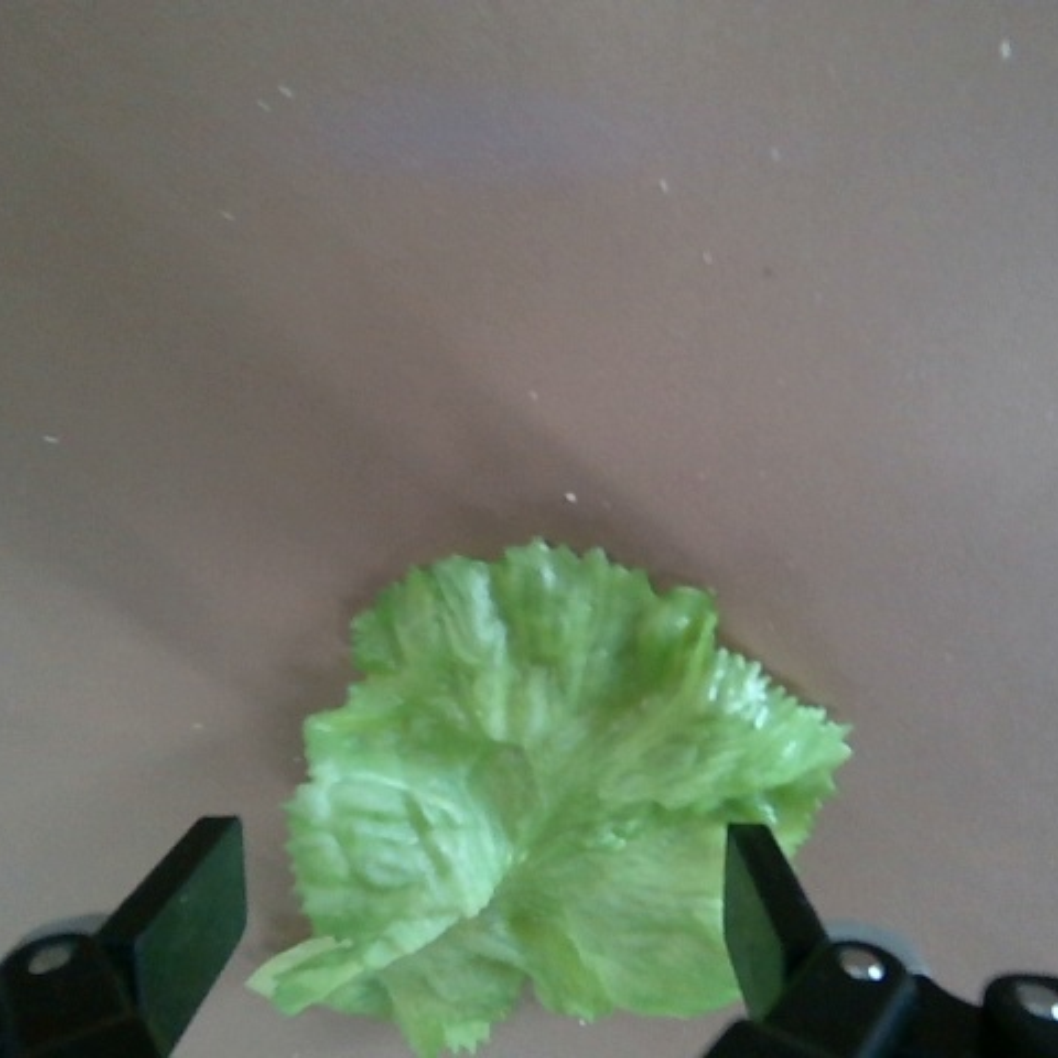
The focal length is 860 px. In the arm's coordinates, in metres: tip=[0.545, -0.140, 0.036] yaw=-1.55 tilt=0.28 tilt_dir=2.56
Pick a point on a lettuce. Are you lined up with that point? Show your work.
Lettuce: at (534, 770)
Spot straight below the gripper: (518, 759)
Offset right in the image ≈ 0.004 m
Offset up in the image ≈ -0.003 m
Image right, in the arm's axes = (cos(yaw), sin(yaw)) = (cos(-1.55), sin(-1.55)) = (0.021, -1.000)
Image up, in the arm's axes = (-sin(yaw), cos(yaw)) = (1.000, 0.021)
Move = offset right * image right + offset up * image up = 0.004 * (0.021, -1.000) + (-0.003) * (1.000, 0.021) = (-0.003, -0.004) m
Target = tip + move = (0.545, -0.140) + (-0.003, -0.004) = (0.542, -0.144) m
Distance to move = sqrt((-0.003)^2 + (-0.004)^2) = 0.005 m
Lined up (within 0.02 m)? 0.005 < 0.02, so yes
